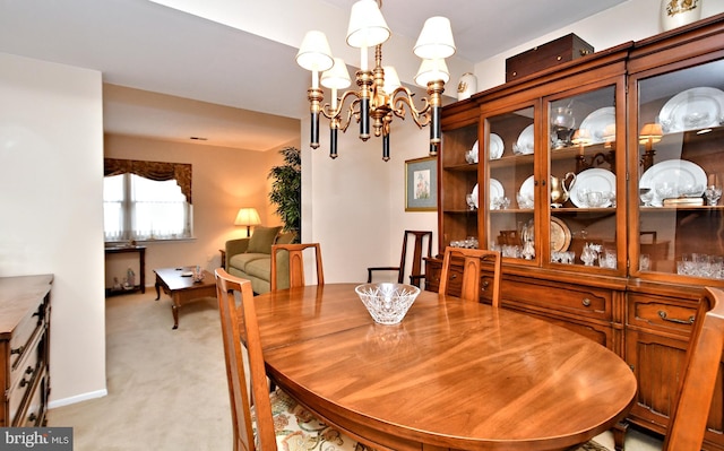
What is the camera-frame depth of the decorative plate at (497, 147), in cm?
245.1
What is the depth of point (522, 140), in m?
2.293
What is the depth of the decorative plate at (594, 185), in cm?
203.9
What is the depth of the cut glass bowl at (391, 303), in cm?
133.7
